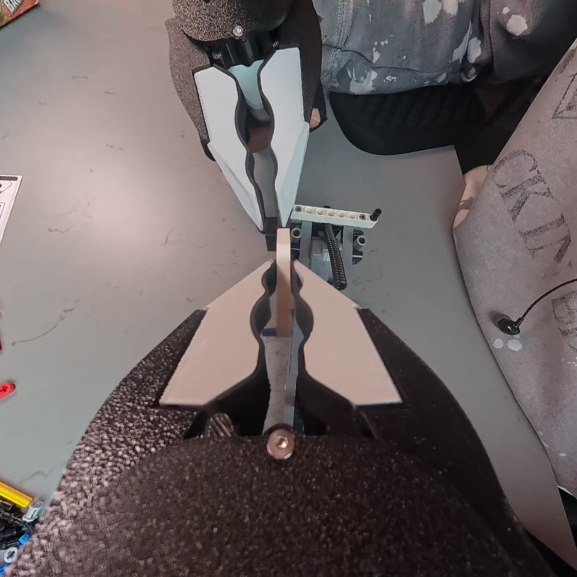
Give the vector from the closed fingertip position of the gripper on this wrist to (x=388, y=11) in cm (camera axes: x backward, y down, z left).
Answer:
(-6.4, -23.4, -9.0)

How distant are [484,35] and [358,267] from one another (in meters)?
0.266

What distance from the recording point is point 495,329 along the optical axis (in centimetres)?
21.6

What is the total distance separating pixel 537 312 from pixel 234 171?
254 mm

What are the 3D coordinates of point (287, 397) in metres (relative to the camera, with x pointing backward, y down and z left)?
(-0.195, 0.088, 0.001)

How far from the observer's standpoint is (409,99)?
27.9cm

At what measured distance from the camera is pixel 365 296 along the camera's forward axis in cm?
22.8

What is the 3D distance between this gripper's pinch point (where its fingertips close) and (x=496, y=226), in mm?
200

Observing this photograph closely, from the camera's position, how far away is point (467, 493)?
0.048 metres

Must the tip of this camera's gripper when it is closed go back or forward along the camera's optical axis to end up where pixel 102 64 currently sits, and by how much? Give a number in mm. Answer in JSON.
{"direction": "forward", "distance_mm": 126}

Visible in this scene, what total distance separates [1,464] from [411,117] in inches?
18.53

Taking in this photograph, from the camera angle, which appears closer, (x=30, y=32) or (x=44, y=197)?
(x=44, y=197)

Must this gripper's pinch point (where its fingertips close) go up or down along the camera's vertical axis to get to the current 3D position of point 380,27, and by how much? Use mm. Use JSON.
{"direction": "up", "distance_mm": 226}

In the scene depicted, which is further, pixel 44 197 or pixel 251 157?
pixel 44 197

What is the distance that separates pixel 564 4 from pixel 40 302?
1.636ft

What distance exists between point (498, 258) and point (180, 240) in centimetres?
28.7

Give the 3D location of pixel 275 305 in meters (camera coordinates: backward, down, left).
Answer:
(-0.208, 0.015, 0.012)

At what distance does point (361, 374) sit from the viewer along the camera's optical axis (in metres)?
0.071

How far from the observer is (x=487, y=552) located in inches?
1.52

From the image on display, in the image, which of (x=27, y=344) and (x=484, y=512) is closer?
(x=484, y=512)

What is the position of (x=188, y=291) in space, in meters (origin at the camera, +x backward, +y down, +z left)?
(-0.214, 0.003, 0.089)

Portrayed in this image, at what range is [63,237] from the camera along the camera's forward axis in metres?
0.217

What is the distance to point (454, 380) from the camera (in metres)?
0.213

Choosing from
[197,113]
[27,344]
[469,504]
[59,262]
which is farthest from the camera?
[59,262]

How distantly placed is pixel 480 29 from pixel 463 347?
1.039ft

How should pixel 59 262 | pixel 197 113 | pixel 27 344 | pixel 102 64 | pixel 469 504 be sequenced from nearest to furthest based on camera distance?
1. pixel 469 504
2. pixel 197 113
3. pixel 27 344
4. pixel 59 262
5. pixel 102 64

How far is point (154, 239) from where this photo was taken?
0.225 m
